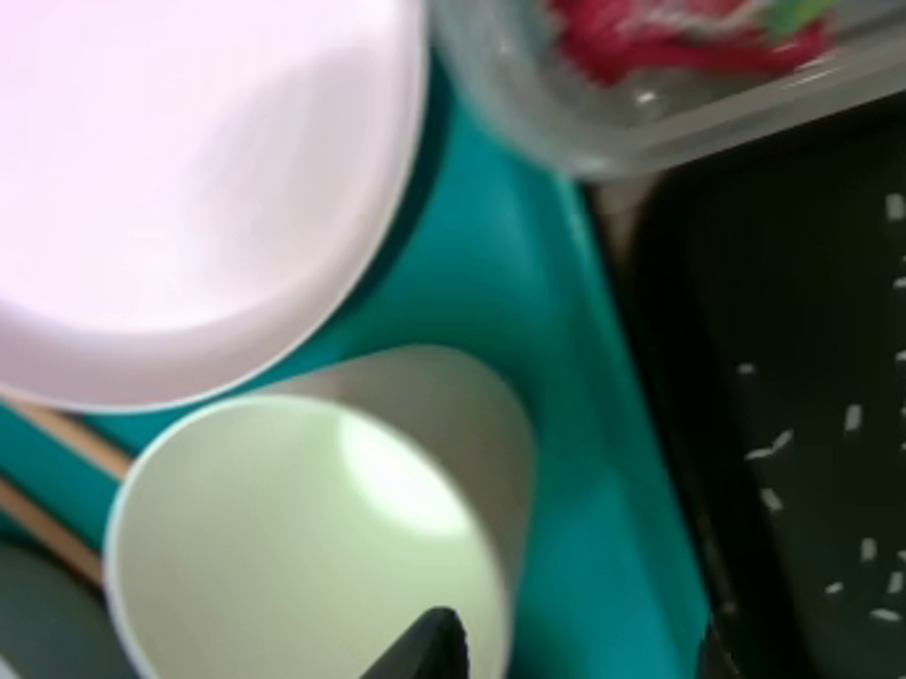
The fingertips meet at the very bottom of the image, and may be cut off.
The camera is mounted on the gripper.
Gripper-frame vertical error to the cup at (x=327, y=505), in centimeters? down 4.9 cm
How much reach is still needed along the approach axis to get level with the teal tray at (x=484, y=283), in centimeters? 13.7 cm
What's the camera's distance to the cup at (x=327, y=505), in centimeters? 20.5 cm
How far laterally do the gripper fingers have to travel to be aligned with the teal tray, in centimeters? left 2.5 cm
